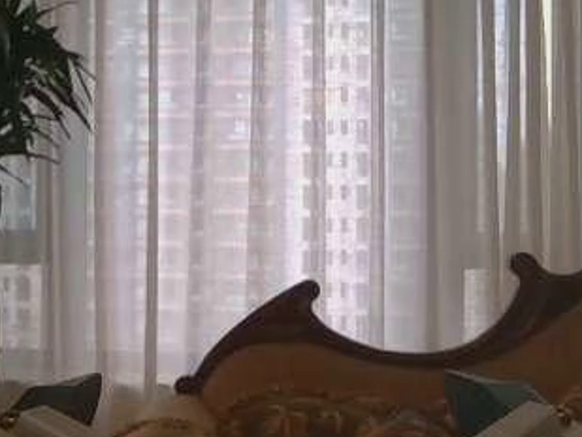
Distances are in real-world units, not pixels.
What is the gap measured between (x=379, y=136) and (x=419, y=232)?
35.1cm

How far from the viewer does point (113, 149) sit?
2547 mm

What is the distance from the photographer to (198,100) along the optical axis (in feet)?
8.349

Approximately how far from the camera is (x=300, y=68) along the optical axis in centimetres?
254.5

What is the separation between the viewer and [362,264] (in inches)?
99.99

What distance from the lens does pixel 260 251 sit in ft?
8.334

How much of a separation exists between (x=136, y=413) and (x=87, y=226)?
2.188 ft

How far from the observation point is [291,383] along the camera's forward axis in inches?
74.19

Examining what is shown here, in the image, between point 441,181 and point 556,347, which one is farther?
point 441,181

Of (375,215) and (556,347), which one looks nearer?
(556,347)

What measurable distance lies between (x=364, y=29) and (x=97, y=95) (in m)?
0.950

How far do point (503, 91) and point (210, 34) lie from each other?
1017 millimetres

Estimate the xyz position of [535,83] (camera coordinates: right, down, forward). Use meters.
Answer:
(0.821, -0.455, 2.558)

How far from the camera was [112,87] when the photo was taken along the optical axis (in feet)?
8.366

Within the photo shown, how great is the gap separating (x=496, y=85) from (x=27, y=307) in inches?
70.43

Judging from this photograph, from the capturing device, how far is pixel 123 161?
8.355 feet

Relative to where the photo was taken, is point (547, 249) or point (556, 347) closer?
point (556, 347)

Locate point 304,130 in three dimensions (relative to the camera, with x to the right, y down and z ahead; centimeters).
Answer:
(4.2, -29.9, 254.3)

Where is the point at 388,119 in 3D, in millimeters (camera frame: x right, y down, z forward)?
(328, -335, 2543)

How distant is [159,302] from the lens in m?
2.540

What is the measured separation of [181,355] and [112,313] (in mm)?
282
